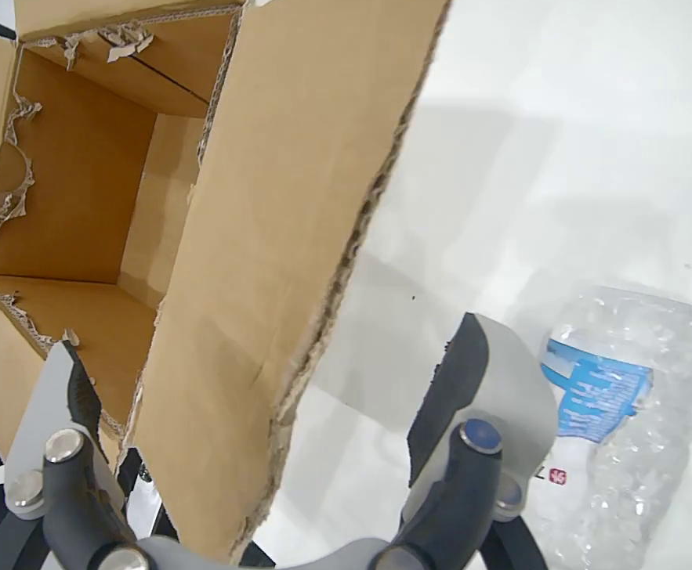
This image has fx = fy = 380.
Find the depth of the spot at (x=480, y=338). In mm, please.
97

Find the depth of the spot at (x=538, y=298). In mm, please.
256

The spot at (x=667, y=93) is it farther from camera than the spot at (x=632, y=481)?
yes

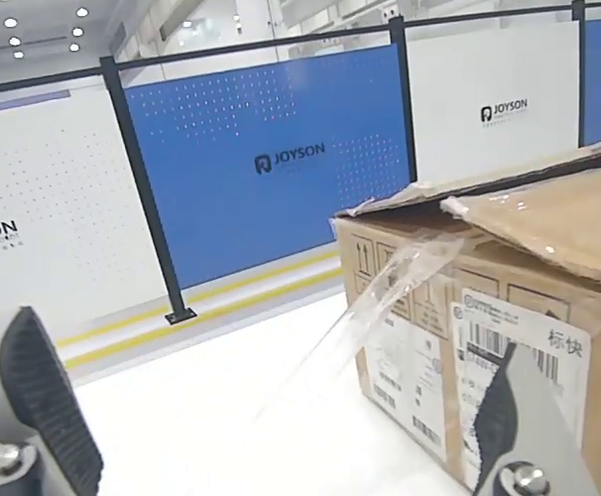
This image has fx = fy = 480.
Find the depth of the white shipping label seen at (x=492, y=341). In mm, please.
242

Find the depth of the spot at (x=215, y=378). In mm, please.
490

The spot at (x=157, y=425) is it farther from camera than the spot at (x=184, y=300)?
no

